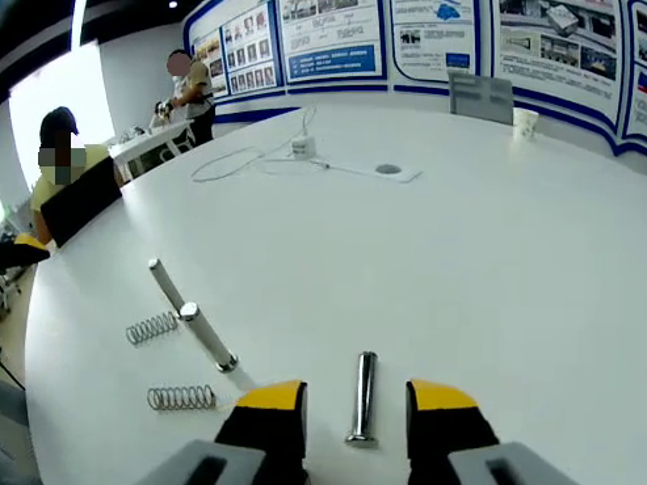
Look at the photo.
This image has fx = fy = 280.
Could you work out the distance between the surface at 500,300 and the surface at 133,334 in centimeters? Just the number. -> 31.5
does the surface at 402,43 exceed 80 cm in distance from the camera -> yes
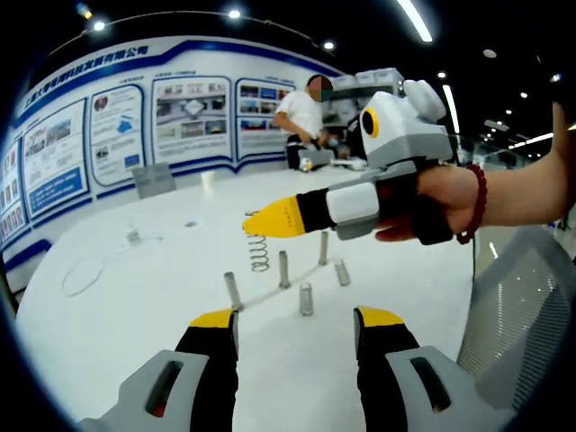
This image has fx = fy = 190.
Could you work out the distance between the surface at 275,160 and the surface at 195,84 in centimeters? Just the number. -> 155.0
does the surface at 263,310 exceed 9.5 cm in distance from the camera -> yes
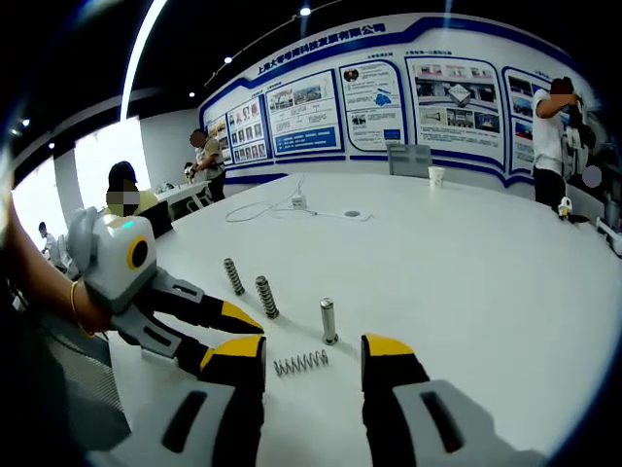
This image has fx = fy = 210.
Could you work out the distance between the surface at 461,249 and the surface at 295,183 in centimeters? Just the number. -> 84.1
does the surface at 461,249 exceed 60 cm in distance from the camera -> no
